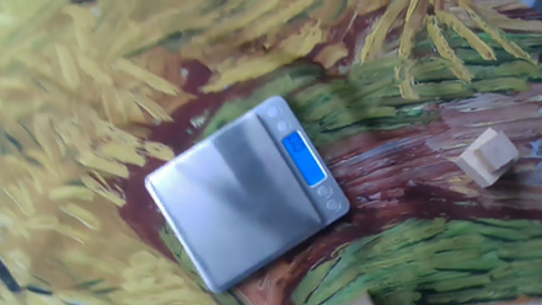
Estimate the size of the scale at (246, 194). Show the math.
Real span ~ 12.5 cm
Edges: (178, 238), (316, 150)
Apparent span = sqrt((316 - 178)**2 + (238 - 150)**2) = 164 px
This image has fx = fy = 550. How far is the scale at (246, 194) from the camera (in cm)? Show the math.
Depth = focal length * real span / apparent span = 550 * 12.5 / 164 = 41.9 cm
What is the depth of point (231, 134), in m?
0.423
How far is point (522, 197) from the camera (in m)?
0.420
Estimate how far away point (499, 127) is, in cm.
42.3
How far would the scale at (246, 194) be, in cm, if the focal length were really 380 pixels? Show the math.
Depth = focal length * real span / apparent span = 380 * 12.5 / 164 = 29.0 cm
